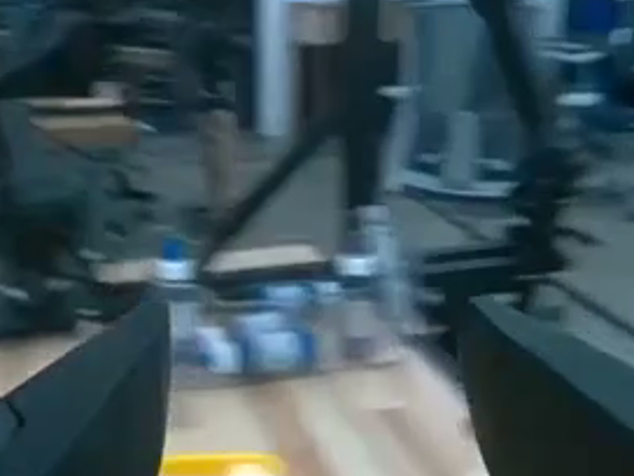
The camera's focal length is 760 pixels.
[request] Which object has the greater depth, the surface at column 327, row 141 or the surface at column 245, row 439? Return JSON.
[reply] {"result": "surface at column 327, row 141"}
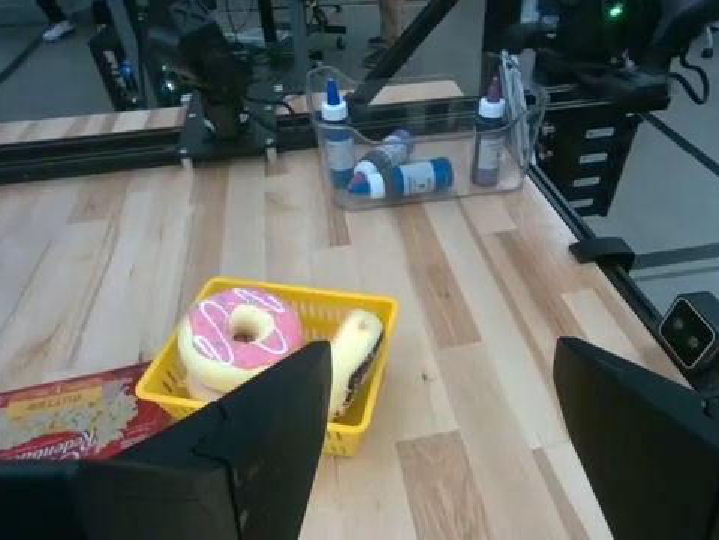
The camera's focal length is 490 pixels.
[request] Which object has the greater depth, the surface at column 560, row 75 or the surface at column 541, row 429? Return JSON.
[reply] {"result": "surface at column 560, row 75"}
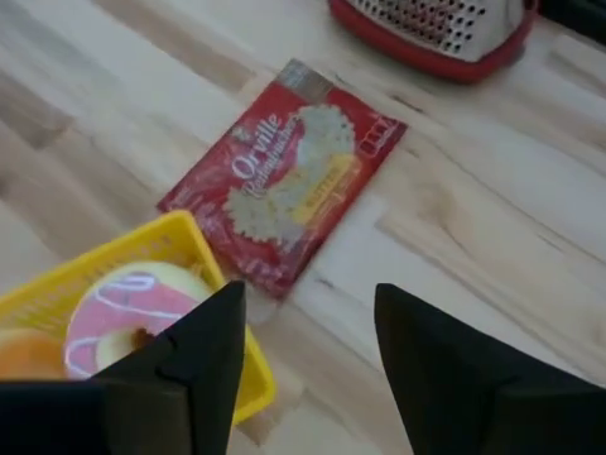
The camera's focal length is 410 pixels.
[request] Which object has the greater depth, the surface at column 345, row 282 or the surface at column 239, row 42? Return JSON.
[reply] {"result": "surface at column 239, row 42"}
